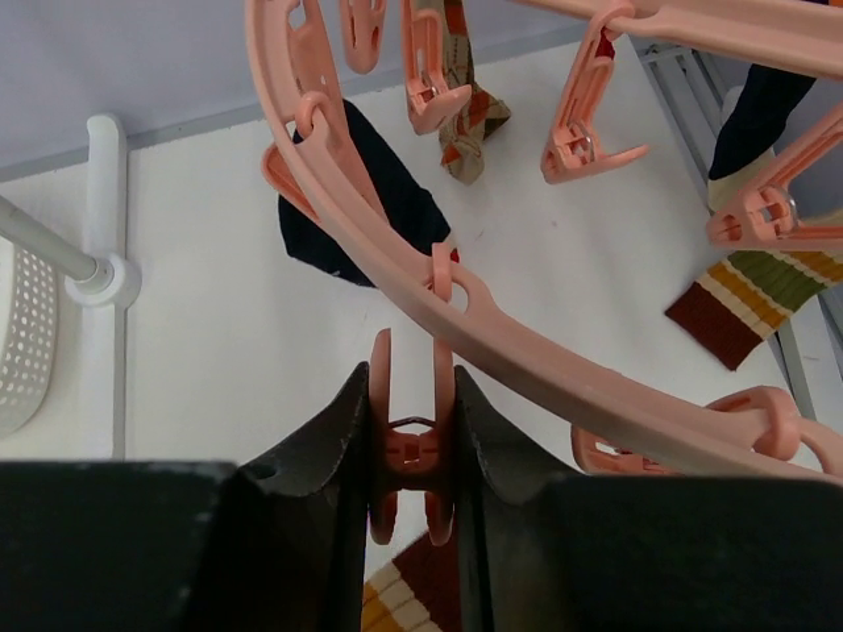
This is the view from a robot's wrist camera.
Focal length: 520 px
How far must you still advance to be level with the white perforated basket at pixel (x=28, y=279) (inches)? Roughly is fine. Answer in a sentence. The fingertips would come level with the white perforated basket at pixel (x=28, y=279) after a forward move of 9 inches.
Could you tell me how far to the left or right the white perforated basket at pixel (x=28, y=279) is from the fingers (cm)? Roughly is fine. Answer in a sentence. The left-right offset of the white perforated basket at pixel (x=28, y=279) with respect to the end effector is 33 centimeters left.
